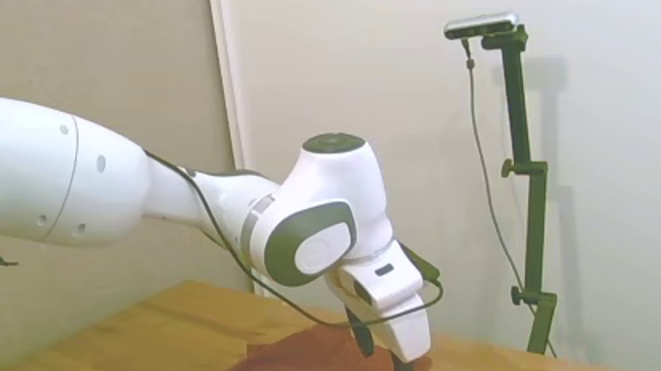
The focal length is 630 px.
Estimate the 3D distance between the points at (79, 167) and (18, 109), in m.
0.060
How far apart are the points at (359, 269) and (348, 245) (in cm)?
5.8
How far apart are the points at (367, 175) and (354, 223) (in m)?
0.053
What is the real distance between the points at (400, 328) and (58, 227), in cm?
38.2
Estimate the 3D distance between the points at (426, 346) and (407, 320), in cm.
4.5
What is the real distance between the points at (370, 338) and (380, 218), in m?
0.239
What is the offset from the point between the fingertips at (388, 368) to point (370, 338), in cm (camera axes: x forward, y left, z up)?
2.2, 2.1, 3.6
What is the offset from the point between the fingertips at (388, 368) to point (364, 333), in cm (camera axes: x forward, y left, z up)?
1.4, 3.0, 4.5
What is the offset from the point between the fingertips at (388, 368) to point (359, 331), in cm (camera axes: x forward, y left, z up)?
1.2, 3.7, 4.7
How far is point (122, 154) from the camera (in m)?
0.505
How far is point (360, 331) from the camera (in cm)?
85.2
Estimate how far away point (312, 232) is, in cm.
62.3
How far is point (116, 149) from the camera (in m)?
0.502
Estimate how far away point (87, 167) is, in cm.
47.9
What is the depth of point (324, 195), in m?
0.646
